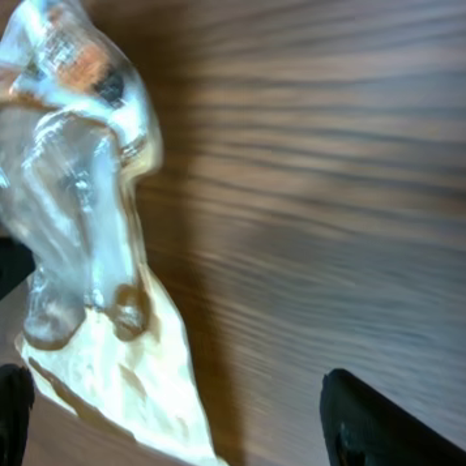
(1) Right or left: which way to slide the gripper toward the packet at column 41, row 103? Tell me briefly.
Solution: Left, as far as I can tell.
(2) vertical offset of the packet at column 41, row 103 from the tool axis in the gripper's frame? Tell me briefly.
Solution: 51 mm up in the wrist view.
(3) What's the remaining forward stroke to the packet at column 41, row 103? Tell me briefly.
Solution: 84 mm in the pointing direction.
